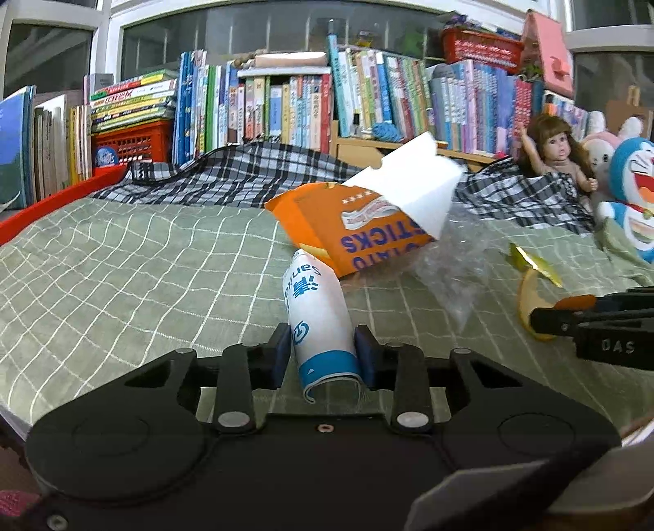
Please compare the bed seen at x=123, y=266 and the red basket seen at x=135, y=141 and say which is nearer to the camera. the bed
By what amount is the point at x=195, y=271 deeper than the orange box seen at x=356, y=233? around 1.7 inches
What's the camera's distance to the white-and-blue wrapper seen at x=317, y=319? around 5.6 inches
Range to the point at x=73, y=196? around 15.7 inches
